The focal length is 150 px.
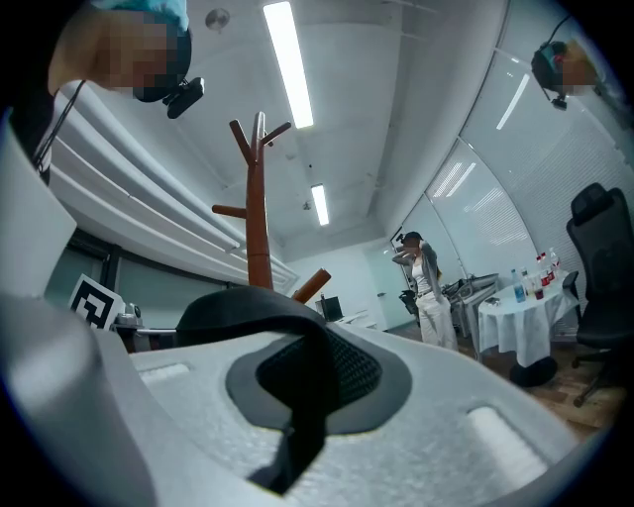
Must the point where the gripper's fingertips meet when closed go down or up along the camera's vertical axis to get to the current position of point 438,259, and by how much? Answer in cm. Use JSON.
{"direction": "down", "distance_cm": 12.6}

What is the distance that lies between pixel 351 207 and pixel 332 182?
1233 mm

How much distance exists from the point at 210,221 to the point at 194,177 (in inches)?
40.88

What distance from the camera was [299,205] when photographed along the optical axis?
3.449m

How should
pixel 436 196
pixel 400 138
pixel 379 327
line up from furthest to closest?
pixel 379 327, pixel 400 138, pixel 436 196

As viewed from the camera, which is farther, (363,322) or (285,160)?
(363,322)

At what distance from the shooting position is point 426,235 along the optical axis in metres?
2.474

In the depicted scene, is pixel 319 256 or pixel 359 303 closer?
pixel 359 303

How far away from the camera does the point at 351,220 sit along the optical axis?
4622mm

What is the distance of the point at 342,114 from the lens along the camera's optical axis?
1.759 metres

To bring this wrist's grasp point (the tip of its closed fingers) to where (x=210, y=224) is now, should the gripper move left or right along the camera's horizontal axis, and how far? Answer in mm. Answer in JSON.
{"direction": "left", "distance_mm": 1014}

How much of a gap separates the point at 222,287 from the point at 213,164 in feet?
6.461

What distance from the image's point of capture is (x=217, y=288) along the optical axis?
81.75 inches

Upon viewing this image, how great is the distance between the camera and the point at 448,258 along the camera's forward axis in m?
2.005

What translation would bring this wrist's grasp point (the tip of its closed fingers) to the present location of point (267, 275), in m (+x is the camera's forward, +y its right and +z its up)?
(0.084, -0.061, 0.019)

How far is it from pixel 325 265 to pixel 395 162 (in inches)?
123.45

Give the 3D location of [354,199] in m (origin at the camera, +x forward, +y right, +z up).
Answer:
(3.806, 0.917, 1.339)

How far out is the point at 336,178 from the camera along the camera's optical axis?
9.854 ft

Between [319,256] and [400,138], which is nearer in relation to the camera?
[400,138]

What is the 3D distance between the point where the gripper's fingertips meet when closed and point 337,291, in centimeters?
403.8

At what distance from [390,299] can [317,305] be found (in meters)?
1.993

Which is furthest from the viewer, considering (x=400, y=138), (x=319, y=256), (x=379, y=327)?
(x=319, y=256)

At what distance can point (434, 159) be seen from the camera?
1733 millimetres

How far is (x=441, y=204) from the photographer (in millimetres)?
1917

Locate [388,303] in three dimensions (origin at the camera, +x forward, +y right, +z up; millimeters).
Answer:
(3638, 1834, -1423)

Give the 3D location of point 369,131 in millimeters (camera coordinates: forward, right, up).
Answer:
(2080, 855, 2018)

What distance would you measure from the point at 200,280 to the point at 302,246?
3.098 meters
